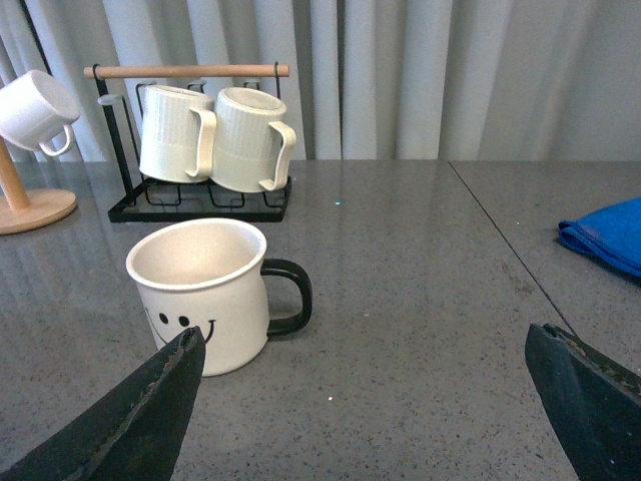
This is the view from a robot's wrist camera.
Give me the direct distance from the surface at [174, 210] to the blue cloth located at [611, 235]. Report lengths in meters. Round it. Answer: Around 0.51 meters.
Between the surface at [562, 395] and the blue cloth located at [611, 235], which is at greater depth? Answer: The blue cloth located at [611, 235].
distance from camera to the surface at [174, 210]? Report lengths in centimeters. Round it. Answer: Around 53 centimeters.
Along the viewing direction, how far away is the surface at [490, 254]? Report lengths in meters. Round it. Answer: Around 0.43 meters.
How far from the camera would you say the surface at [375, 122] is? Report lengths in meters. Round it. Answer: Around 0.70 meters.
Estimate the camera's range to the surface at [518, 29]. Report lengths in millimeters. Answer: Around 615 millimeters.
